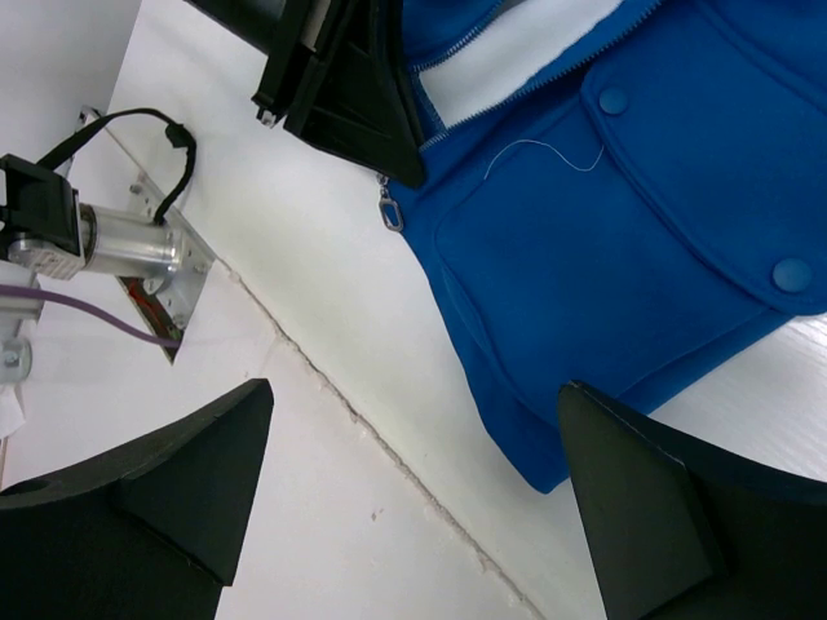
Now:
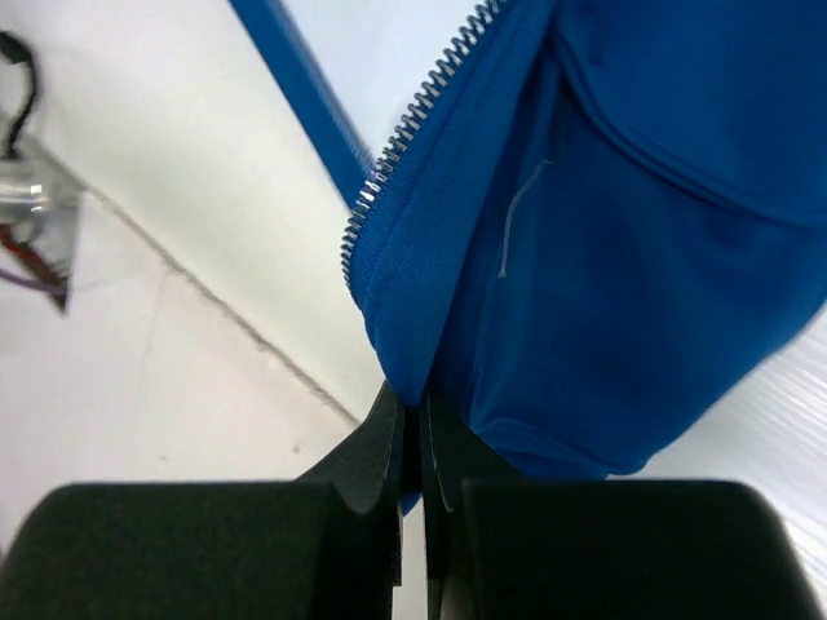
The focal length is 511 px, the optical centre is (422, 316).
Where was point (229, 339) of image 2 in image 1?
[326, 407]
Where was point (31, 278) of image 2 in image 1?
[148, 330]
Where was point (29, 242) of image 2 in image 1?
[154, 294]
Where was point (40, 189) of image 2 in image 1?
[174, 252]
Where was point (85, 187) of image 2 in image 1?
[214, 258]
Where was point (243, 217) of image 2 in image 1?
[355, 304]
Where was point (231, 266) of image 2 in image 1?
[338, 344]
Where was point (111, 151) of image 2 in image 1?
[243, 231]
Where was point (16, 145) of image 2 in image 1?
[165, 215]
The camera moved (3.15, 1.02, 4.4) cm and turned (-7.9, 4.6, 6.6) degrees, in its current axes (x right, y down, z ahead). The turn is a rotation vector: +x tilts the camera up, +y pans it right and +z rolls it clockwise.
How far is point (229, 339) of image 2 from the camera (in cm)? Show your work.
Same point in image 1: (326, 407)
Lens distortion: small
With the camera's turn undone = (326, 407) rotated by (7.9, -4.6, -6.6) degrees = (292, 349)
Shift in x = 292 - 229 = 63 px
Pixels from centre = 292 - 422 = -130 px
Depth = (focal length * move right - pixels from centre * move ahead) / shift = (511 * 3.15 - (-130) * 4.4) / 63 = (1609.65 - (-572)) / 63 = 2181.65 / 63 = 34.6 cm
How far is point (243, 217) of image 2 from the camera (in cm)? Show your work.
Same point in image 1: (355, 304)
Lens distortion: small
With the camera's turn undone = (355, 304) rotated by (7.9, -4.6, -6.6) degrees = (307, 243)
Shift in x = 307 - 243 = 64 px
Pixels from centre = 307 - 422 = -115 px
Depth = (focal length * move right - pixels from centre * move ahead) / shift = (511 * 3.15 - (-115) * 4.4) / 64 = (1609.65 - (-506)) / 64 = 2115.65 / 64 = 33.1 cm
